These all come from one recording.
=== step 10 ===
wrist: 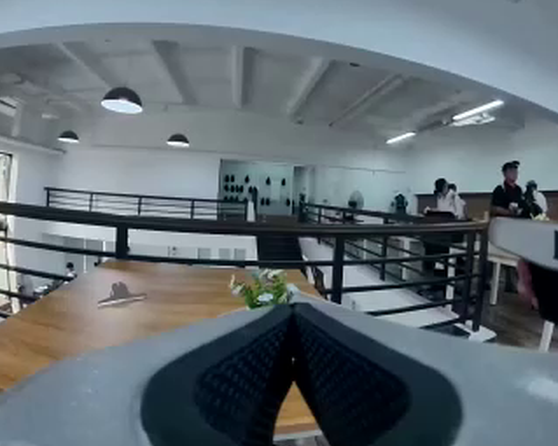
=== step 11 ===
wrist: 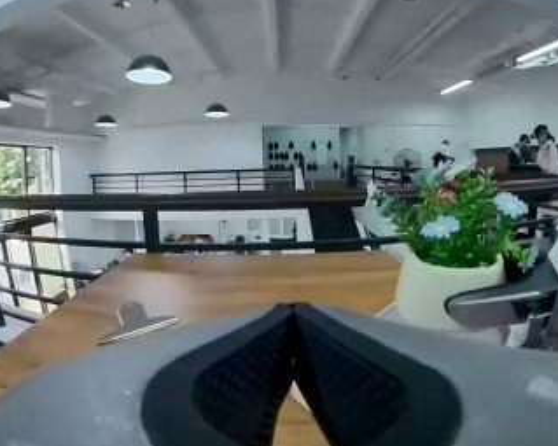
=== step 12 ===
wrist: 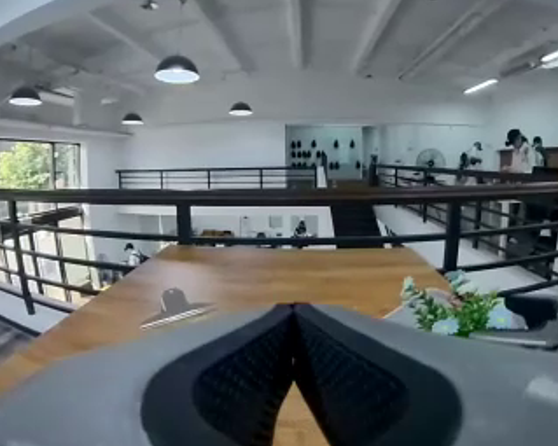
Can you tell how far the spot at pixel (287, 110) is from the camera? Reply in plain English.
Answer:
About 6.38 m.
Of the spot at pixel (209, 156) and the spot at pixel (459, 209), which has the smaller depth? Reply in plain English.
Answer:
Looks like the spot at pixel (459, 209).
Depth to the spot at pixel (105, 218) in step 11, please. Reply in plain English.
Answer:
Roughly 6.85 m from the viewpoint.
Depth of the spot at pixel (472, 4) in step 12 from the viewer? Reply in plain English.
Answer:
Roughly 2.59 m.
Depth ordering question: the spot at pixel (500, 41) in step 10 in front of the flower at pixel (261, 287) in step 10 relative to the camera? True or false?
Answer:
false
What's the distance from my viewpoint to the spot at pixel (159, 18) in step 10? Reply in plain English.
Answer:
I'd say 1.29 m.
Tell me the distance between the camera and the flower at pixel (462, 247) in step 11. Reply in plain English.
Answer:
Its depth is about 0.25 m.
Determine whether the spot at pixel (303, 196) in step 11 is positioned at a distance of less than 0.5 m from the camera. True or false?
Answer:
false
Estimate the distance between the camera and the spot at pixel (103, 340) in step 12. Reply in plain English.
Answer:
Maybe 0.52 m.
